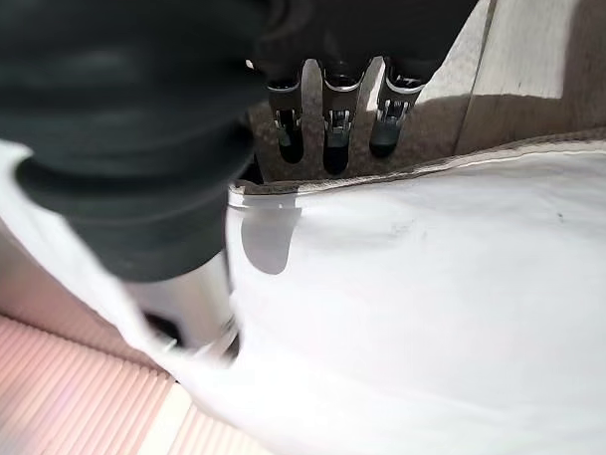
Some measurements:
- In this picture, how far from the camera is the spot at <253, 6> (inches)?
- 4.2 in.
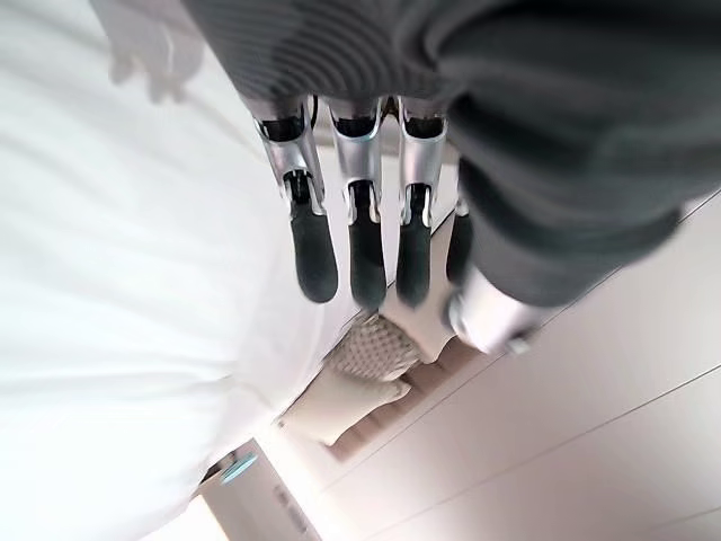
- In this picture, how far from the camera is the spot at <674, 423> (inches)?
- 40.0 in.
